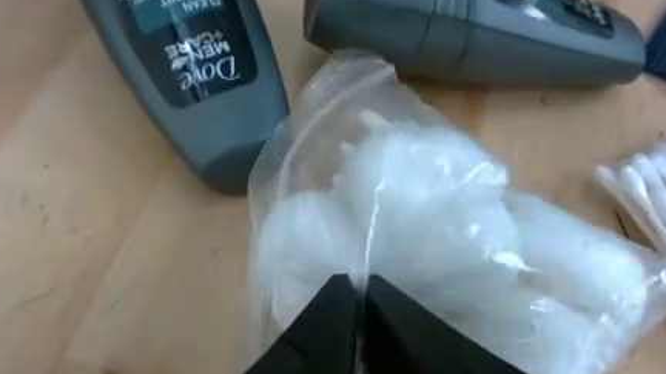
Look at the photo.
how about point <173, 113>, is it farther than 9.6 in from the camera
Nope.

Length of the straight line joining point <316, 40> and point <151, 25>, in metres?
0.04 m.

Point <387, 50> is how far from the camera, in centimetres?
14 cm.

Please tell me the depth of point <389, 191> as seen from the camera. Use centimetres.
12 cm.

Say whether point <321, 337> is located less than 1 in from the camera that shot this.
Nope.

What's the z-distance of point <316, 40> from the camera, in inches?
6 in.

